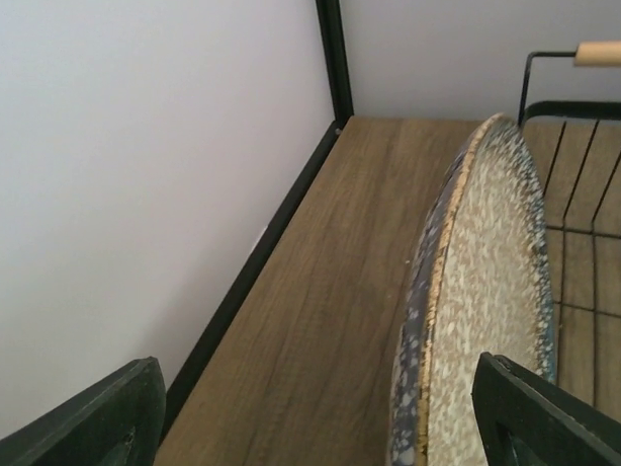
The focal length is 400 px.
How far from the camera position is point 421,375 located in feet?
0.308

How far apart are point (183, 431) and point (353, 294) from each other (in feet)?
0.704

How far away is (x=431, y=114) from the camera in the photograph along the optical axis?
68.7 centimetres

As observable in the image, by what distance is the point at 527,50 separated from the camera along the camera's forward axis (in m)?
0.557

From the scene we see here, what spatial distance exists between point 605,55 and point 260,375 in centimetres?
40.7

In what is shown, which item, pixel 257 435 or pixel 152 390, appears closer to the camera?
pixel 152 390

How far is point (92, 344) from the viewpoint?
312 mm

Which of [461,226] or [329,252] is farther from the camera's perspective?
[329,252]

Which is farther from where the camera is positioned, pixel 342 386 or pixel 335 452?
pixel 342 386

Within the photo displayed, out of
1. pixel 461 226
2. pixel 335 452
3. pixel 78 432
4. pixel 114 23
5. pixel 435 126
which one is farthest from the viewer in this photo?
pixel 435 126

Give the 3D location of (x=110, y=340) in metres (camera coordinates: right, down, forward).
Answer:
(-0.165, 0.089, 0.327)

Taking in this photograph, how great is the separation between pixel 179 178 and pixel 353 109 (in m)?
0.451

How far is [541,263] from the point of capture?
0.285 metres

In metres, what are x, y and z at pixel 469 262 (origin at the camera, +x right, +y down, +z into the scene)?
(0.067, 0.013, 0.166)

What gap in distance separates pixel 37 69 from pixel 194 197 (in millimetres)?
175

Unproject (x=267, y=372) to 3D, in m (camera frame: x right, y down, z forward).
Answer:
(-0.043, 0.138, 0.392)

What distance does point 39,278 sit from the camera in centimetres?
26.7

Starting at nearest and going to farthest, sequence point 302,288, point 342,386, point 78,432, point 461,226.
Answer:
point 78,432 → point 461,226 → point 342,386 → point 302,288

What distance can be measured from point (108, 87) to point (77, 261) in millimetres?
130

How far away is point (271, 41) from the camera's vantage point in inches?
19.29

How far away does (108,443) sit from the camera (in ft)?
0.217

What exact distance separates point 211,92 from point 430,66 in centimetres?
38.8

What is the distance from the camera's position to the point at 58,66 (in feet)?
0.850
